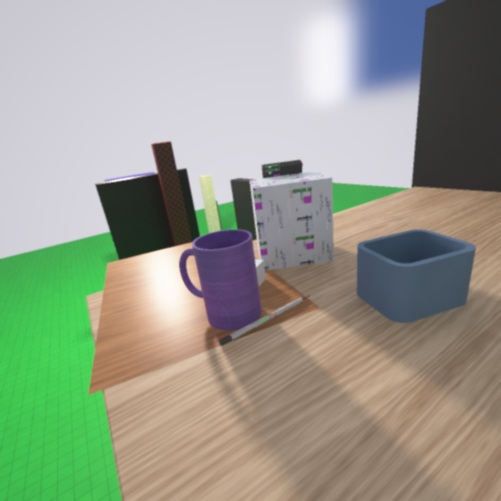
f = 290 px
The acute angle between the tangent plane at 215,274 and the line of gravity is 0 deg.
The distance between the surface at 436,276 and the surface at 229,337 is 24.1 centimetres.
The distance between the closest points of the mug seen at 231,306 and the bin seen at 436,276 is 13.3 centimetres.
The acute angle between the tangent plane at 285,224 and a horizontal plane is 90 deg.
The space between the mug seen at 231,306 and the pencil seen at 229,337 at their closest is 0.4 centimetres.
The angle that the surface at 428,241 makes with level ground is 90 deg.
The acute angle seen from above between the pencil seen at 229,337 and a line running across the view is 35 deg.
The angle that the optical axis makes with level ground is 21 deg.
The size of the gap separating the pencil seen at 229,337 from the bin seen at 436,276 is 6.4 centimetres.
